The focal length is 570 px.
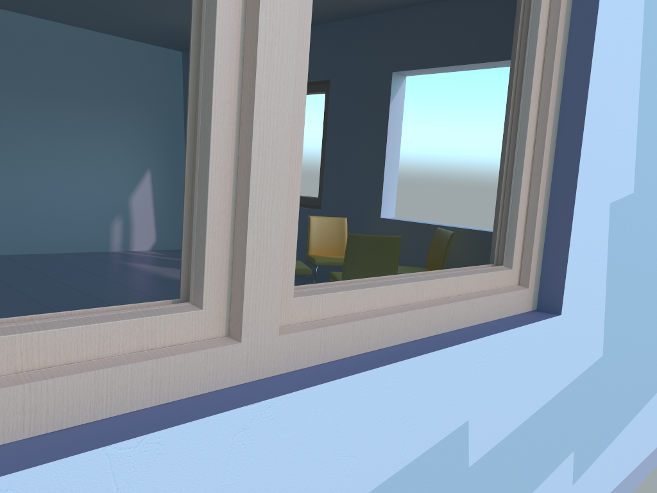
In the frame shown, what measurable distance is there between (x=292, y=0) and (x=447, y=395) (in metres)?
0.77

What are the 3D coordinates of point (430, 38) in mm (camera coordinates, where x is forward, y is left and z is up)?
(4641, -835, 1698)

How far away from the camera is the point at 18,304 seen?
397cm

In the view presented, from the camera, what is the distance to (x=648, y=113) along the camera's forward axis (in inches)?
68.7

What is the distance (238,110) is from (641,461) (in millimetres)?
2249

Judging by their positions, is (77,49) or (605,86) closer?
(605,86)

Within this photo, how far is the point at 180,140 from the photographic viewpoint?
7260 mm

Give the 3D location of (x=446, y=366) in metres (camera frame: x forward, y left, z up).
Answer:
(1.10, -0.23, -0.23)

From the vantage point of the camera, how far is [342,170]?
5381 mm

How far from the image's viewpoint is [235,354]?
81cm

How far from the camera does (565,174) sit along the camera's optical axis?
145 cm

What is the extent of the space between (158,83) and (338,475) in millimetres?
6918

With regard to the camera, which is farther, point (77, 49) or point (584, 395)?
point (77, 49)

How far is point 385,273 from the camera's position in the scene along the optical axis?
3.62m

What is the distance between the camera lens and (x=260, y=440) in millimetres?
776

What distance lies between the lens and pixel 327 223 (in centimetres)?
492

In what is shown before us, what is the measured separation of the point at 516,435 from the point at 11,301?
3.80 m

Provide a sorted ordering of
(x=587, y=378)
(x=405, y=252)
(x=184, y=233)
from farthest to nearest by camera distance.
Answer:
1. (x=405, y=252)
2. (x=587, y=378)
3. (x=184, y=233)

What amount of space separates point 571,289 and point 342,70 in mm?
4258

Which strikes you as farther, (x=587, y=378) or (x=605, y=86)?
(x=587, y=378)

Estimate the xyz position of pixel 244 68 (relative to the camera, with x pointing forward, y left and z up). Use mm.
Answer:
(782, 115, 245)

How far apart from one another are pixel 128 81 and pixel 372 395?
670cm

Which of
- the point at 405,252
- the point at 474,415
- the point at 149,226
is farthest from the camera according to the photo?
the point at 149,226
